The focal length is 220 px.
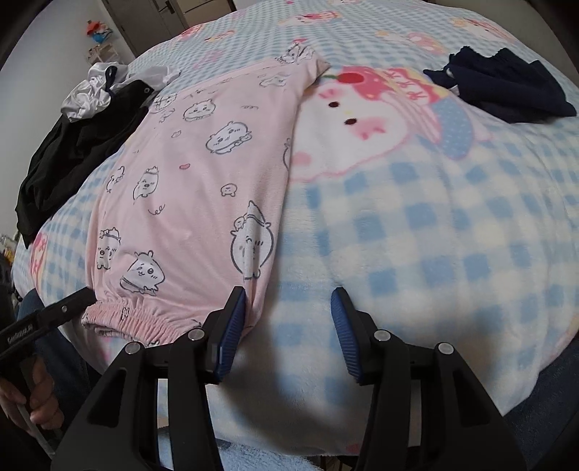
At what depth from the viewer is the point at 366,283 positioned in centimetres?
9.7

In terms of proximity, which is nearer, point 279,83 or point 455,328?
point 455,328

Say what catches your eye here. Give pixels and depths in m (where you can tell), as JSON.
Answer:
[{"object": "navy garment", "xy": [507, 90]}, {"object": "blue checked blanket", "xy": [434, 225], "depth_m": 0.094}, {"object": "pink pyjama garment", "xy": [195, 170], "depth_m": 0.160}]

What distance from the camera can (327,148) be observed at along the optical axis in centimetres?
14.5

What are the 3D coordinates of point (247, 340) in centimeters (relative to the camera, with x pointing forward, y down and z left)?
(10.3, 5.2, 2.0)

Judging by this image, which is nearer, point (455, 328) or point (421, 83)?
point (455, 328)

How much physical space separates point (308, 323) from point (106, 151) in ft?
1.33

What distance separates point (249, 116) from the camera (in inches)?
7.02

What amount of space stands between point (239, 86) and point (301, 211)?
205 millimetres

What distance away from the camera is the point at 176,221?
0.467 feet

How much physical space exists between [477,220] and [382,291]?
0.213 ft

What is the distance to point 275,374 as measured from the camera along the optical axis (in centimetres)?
9.2

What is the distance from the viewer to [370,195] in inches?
4.55

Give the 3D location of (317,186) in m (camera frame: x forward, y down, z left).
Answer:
(0.131, -0.030, -0.018)

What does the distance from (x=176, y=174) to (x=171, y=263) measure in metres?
0.08

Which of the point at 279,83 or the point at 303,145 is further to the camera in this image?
the point at 279,83

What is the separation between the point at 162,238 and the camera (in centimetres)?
13.8

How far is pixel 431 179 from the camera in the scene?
0.344 feet
